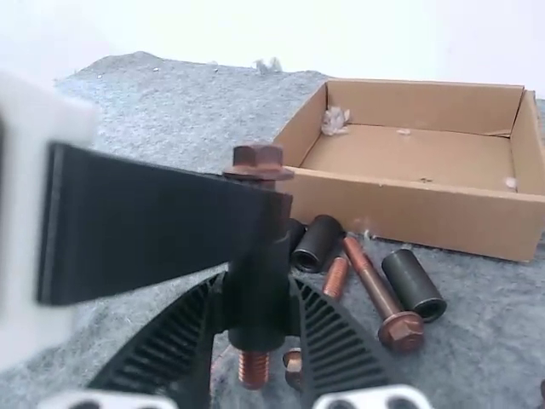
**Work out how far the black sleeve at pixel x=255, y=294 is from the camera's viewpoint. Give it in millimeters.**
111 millimeters

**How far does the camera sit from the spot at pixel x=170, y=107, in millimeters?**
444 millimeters

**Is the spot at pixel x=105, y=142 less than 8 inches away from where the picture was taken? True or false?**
false

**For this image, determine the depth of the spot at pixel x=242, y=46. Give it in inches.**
20.5 inches

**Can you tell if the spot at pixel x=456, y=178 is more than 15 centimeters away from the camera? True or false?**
true

